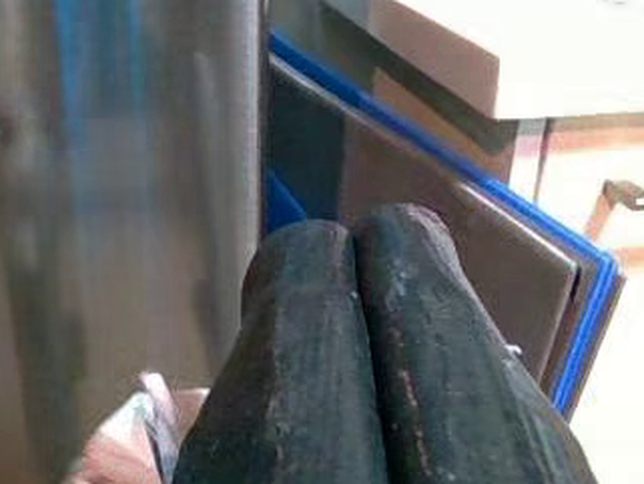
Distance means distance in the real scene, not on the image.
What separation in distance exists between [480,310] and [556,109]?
0.38 metres

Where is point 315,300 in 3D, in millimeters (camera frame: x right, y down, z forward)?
(-1, 5, 75)

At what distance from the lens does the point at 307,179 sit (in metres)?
0.59

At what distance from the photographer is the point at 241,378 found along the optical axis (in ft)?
0.23

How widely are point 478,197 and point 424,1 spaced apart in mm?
145

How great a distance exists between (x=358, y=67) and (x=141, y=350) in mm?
302

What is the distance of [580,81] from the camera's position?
42.7cm

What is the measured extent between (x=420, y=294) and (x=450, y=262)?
1.0cm

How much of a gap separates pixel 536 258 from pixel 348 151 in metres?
0.18

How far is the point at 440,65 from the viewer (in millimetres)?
467

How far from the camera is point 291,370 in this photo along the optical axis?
2.59 inches

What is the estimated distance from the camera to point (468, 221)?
0.45 metres

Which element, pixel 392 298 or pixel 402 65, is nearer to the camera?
pixel 392 298

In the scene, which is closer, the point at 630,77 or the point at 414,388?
the point at 414,388

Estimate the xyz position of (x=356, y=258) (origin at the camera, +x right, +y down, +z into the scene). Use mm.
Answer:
(4, 2, 89)

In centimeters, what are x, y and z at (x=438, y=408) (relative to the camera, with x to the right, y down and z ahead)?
(0.9, 1.3, 6.3)

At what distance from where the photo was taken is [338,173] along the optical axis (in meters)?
0.55

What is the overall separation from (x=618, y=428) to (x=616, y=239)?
0.559ft

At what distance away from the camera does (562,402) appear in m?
0.41

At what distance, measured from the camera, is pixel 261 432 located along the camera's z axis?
2.41 inches

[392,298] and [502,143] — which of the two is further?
[502,143]
